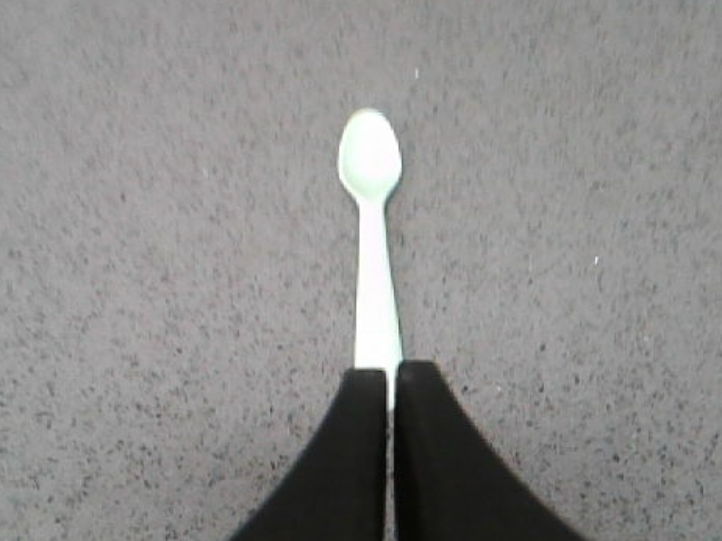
Input: Give me the depth of the surface at (189, 335). [centimetres] Just the number.
Output: 37.2
Input: The surface at (466, 532) and the surface at (511, 424): distance, in centimetres? Just the number.
Output: 27.7
Input: What's the camera depth reading for the surface at (466, 532), in centimetres? Just the number.
Output: 7.5
